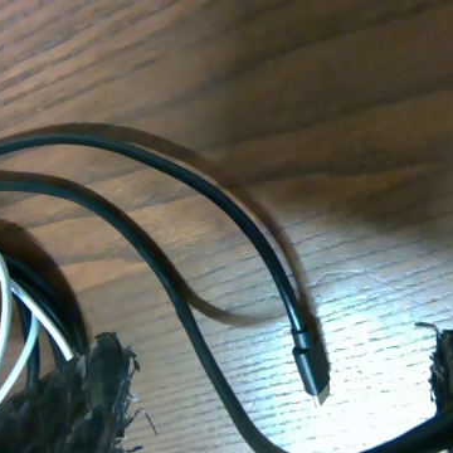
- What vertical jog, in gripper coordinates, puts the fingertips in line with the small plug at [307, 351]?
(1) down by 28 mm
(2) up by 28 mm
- 1
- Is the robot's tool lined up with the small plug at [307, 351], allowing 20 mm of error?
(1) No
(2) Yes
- 1
